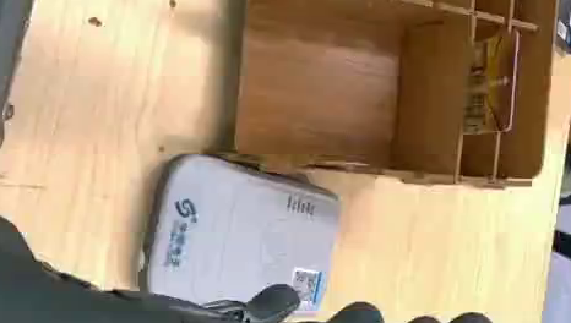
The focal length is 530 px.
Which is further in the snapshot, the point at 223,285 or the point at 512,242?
the point at 512,242

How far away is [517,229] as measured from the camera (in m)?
0.58

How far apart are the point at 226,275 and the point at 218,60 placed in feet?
0.42

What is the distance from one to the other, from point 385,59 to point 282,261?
14.6 centimetres

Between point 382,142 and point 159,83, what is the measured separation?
141mm

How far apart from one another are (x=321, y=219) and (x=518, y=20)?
18.3cm

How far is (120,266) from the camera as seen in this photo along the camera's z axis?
0.30 meters

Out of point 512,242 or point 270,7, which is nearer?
point 270,7

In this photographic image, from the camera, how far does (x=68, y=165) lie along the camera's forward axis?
281mm

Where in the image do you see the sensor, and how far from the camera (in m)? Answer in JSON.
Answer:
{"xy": [242, 231], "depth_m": 0.313}

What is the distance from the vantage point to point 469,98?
0.30m

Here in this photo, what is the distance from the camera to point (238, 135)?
317mm

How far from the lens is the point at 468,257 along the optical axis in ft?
1.71

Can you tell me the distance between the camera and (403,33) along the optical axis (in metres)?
0.35

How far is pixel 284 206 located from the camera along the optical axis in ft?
1.08

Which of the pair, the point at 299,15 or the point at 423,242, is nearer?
the point at 299,15

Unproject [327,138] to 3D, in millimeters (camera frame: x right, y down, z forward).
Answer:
(27, -14, 334)

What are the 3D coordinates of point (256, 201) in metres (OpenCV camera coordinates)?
(-0.016, 0.024, 0.317)
